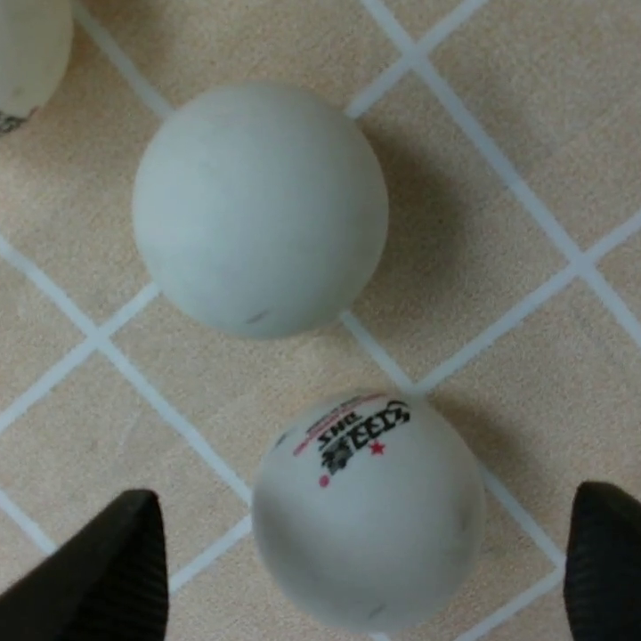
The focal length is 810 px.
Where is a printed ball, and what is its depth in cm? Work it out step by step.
Position in the image: (369, 497)
Edges: (289, 598), (452, 427)
Apparent size = √((452 - 289)² + (598 - 427)²) = 236 px
Real size ≈ 3.8 cm
Distance = focal length · real size / apparent size = 810 · 3.8 / 236 = 13.0 cm
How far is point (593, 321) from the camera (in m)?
0.150
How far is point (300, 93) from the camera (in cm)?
12.0
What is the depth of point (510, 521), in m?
0.161
